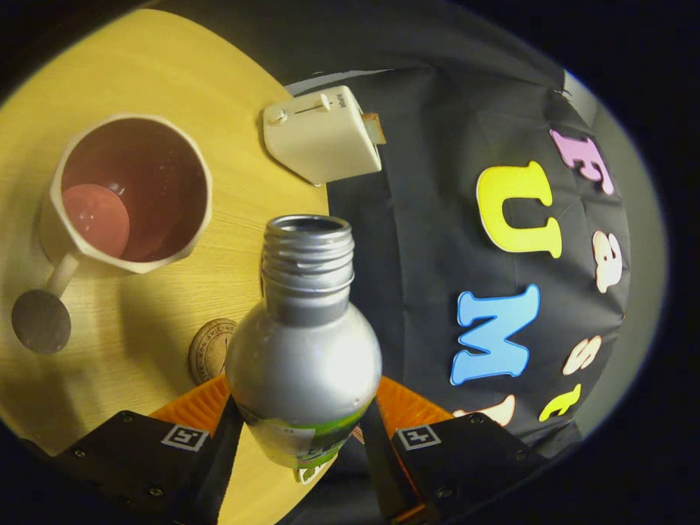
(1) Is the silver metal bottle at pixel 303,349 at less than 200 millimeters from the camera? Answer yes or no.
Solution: yes
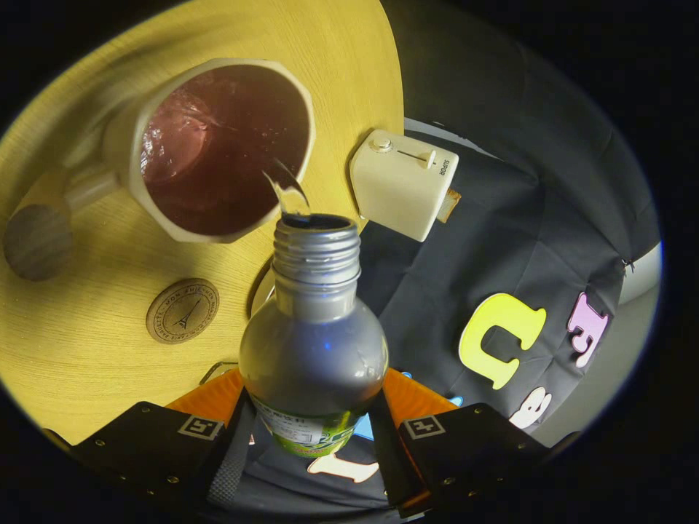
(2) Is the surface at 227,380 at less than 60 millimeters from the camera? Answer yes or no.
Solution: no
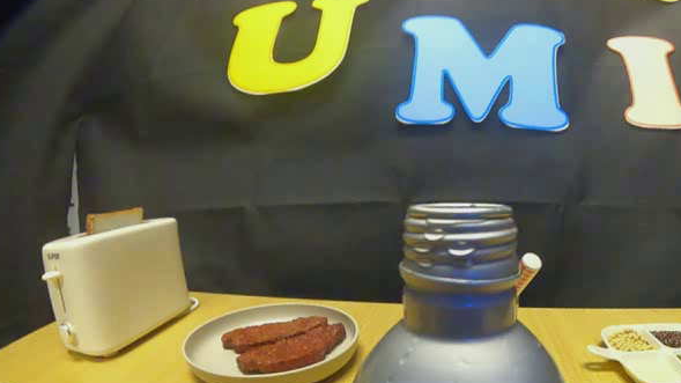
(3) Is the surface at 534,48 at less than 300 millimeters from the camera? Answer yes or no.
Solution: no
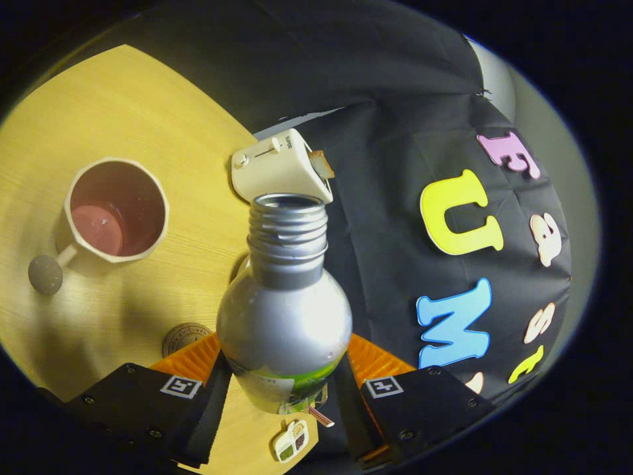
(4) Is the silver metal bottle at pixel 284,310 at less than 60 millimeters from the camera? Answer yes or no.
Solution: no
